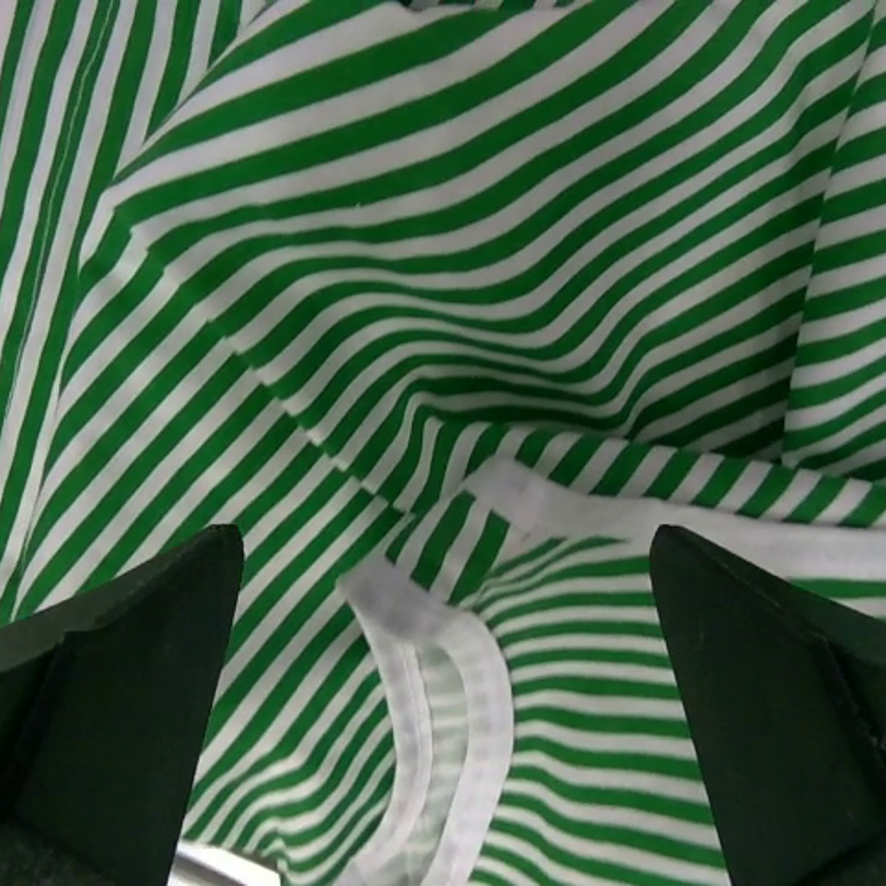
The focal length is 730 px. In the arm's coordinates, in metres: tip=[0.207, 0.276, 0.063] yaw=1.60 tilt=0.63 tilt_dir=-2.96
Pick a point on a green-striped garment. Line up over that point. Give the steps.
Green-striped garment: pixel (311, 259)
Spot straight below the gripper: (452, 519)
Offset right in the picture ≈ -0.030 m
Offset up in the picture ≈ 0.057 m
Picture right, in the arm's axes = (cos(yaw), sin(yaw)) = (cos(1.60), sin(1.60)) = (-0.029, 1.000)
Picture up, in the arm's axes = (-sin(yaw), cos(yaw)) = (-1.000, -0.029)
Move = offset right × picture right + offset up × picture up = -0.030 × (-0.029, 1.000) + 0.057 × (-1.000, -0.029) = (-0.056, -0.032) m
New position = tip + move = (0.207, 0.276) + (-0.056, -0.032) = (0.151, 0.244) m
Length of the move = √((-0.056)² + (-0.032)²) = 0.064 m
Lined up already (within 0.02 m)? 0.064 ≥ 0.02, so no
